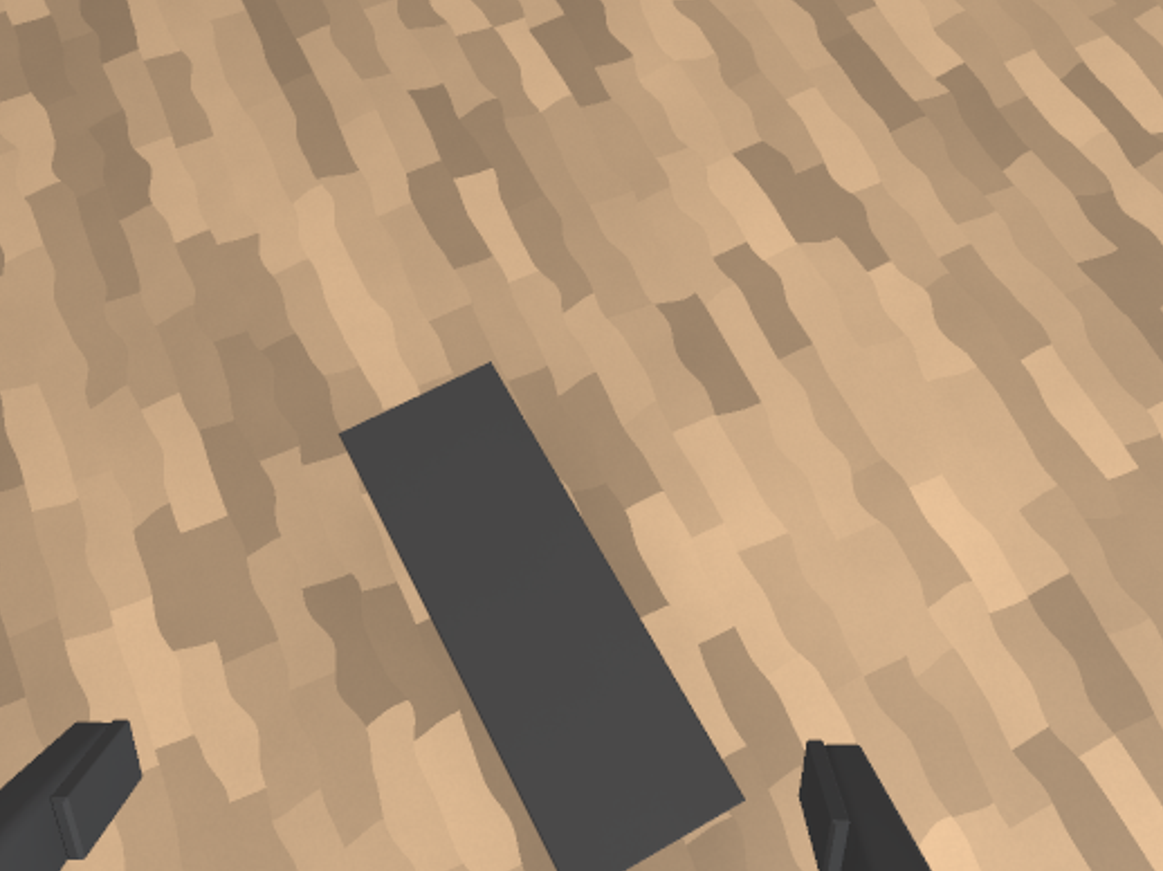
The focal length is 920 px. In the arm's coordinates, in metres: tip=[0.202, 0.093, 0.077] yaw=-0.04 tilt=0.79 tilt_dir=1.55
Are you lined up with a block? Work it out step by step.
Block: pixel (539, 631)
Spot straight below the gripper: (515, 794)
Offset right in the image: about 0.006 m
Offset up in the image: about 0.026 m
Image right, in the arm's axes = (cos(yaw), sin(yaw)) = (cos(-0.04), sin(-0.04)) = (0.999, -0.040)
Image up, in the arm's axes = (-sin(yaw), cos(yaw)) = (0.040, 0.999)
Move = offset right * image right + offset up * image up = 0.006 * (0.999, -0.040) + 0.026 * (0.040, 0.999) = (0.007, 0.026) m
Goal = tip + move = (0.202, 0.093) + (0.007, 0.026) = (0.209, 0.119) m
Length of the move = sqrt(0.007^2 + 0.026^2) = 0.027 m
Lined up (within 0.02 m)? 0.027 >= 0.02, so no
